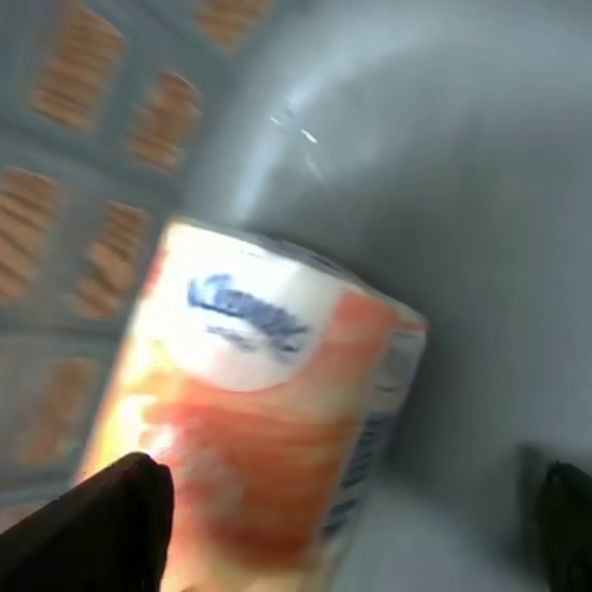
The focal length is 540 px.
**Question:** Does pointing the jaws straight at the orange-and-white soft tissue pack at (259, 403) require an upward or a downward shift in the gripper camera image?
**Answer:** up

